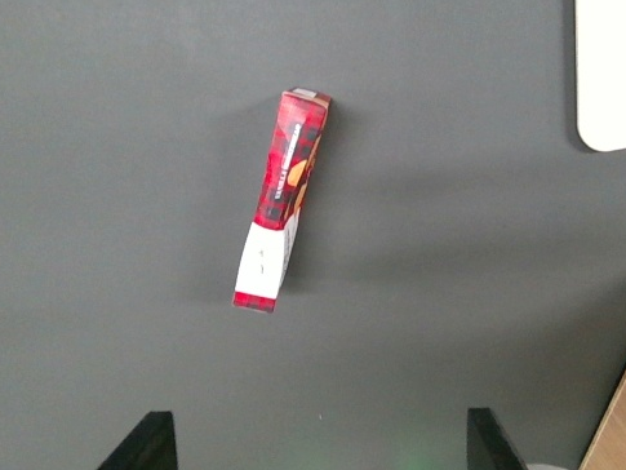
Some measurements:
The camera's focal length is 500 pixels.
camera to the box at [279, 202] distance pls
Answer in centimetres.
~47.6cm
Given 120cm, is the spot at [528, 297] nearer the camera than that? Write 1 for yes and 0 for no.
1
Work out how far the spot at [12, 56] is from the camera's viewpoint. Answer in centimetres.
~52.4cm
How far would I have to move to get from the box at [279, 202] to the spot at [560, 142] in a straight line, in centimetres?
~31.4cm
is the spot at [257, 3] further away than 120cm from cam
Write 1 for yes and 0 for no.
0
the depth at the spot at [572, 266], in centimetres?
~57.4cm
